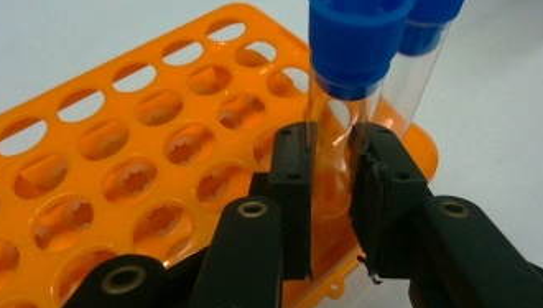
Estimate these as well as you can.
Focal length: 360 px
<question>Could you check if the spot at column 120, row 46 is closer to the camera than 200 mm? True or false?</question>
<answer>false</answer>
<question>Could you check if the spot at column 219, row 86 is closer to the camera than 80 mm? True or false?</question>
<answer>false</answer>
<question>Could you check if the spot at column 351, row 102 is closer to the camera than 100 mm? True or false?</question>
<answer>true</answer>
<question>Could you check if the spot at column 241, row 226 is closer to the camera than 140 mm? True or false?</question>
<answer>true</answer>
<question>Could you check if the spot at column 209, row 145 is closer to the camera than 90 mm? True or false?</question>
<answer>false</answer>
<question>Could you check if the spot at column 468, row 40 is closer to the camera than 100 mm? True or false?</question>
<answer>false</answer>
